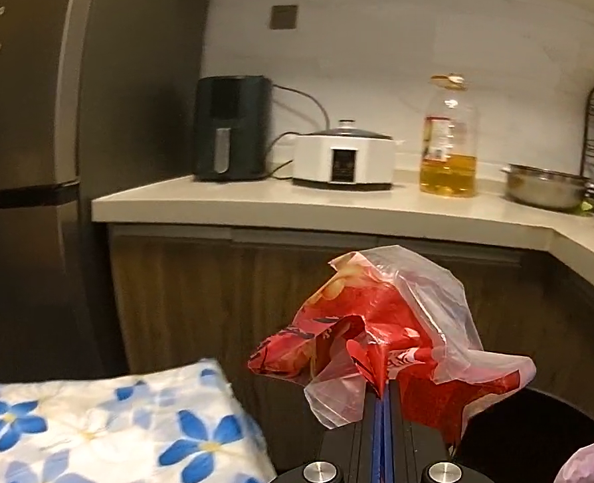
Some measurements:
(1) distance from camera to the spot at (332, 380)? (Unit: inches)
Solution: 4.7
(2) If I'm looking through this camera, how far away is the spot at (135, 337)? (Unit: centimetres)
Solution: 94.0
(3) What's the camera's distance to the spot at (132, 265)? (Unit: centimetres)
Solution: 88.9
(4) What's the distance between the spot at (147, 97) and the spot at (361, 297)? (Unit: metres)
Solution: 1.086
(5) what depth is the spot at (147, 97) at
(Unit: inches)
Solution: 40.3
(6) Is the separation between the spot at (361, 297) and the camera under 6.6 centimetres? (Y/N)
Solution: N
